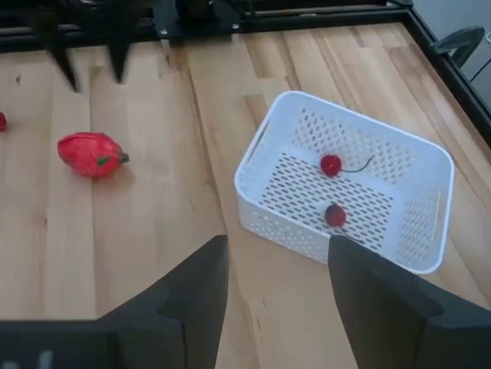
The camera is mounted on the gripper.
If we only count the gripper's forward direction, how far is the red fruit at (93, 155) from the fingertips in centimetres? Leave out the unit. 24.8
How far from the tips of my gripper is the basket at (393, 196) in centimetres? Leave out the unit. 33.8
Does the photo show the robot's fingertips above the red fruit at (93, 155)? no
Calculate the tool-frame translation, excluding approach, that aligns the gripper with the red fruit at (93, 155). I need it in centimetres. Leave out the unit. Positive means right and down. [-17.8, 3.6]
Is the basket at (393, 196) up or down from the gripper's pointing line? down
